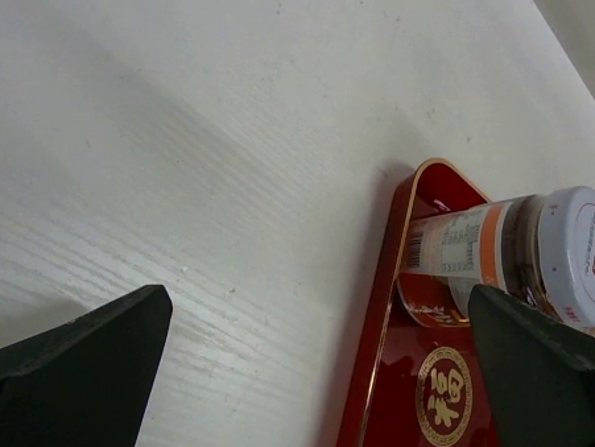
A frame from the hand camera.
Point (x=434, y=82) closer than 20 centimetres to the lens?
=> No.
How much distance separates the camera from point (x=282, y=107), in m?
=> 0.24 metres.
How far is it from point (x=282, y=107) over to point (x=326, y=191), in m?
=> 0.04 metres.
